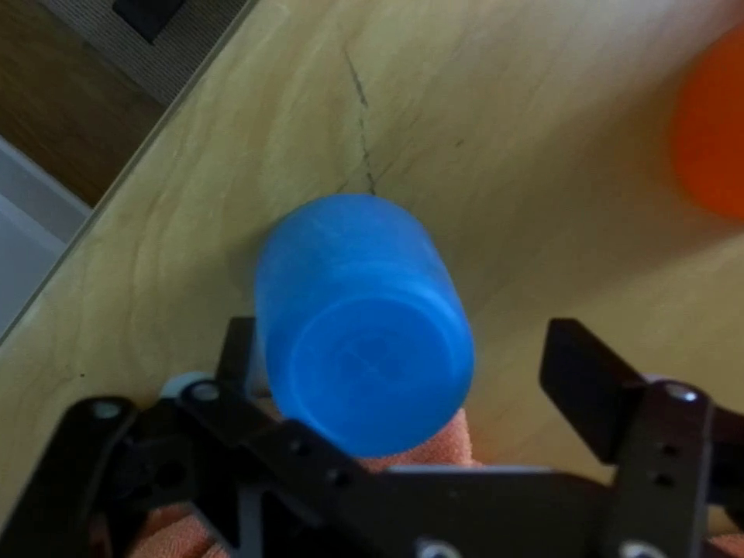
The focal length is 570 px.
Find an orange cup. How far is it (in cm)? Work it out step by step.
Location: (732, 125)
Edges: (725, 34), (725, 216)
Apparent span = 216 - 34 = 182 px
Real span ≈ 6.6 cm
Depth = focal length · real span / apparent span = 570 · 6.6 / 182 = 20.7 cm
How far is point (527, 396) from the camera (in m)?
0.247
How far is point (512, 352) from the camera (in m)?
0.241
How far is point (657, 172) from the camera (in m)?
0.221
